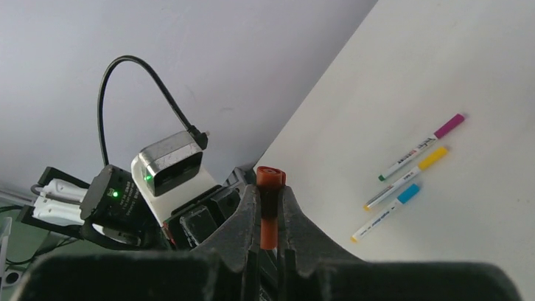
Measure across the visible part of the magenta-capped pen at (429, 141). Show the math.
Real size ≈ 14.2 cm
Endpoints: (380, 180), (462, 115)
Size in the image = √((462 − 380)² + (180 − 115)²) = 105 px
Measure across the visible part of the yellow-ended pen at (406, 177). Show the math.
Real size ≈ 14.0 cm
Endpoints: (365, 209), (445, 148)
Size in the image = √((445 − 365)² + (209 − 148)²) = 101 px
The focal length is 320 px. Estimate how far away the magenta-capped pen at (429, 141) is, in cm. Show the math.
Depth = focal length × real size ÷ size in the image = 320 × 14.2 ÷ 105 = 43.3 cm
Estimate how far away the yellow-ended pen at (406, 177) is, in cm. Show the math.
Depth = focal length × real size ÷ size in the image = 320 × 14.0 ÷ 101 = 44.4 cm
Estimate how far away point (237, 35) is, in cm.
69.6
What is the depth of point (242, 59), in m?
0.725
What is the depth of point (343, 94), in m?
0.649
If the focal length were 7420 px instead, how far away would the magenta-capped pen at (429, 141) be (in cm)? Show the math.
Depth = focal length × real size ÷ size in the image = 7420 × 14.2 ÷ 105 = 1003.5 cm
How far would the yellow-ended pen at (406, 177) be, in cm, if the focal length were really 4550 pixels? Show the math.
Depth = focal length × real size ÷ size in the image = 4550 × 14.0 ÷ 101 = 630.7 cm
